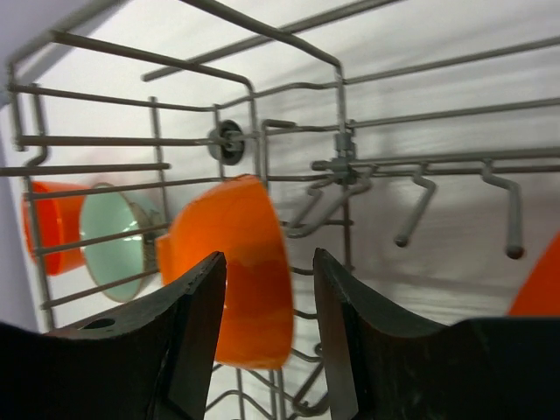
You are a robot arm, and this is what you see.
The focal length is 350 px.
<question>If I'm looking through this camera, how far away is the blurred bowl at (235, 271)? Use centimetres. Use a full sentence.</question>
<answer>The blurred bowl at (235, 271) appears at a camera distance of 16.4 centimetres.</answer>
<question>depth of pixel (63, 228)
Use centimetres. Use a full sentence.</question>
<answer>From where the picture was taken, pixel (63, 228) is about 37.3 centimetres away.</answer>
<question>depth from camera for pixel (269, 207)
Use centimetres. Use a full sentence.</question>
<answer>The distance between the lens and pixel (269, 207) is 17.7 centimetres.</answer>
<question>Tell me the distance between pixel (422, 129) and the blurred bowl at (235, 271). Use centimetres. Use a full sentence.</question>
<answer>The estimated distance from the blurred bowl at (235, 271) to pixel (422, 129) is 12.7 centimetres.</answer>
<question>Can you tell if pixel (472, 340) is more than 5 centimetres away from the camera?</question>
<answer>No</answer>
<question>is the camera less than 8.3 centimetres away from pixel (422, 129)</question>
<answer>No</answer>
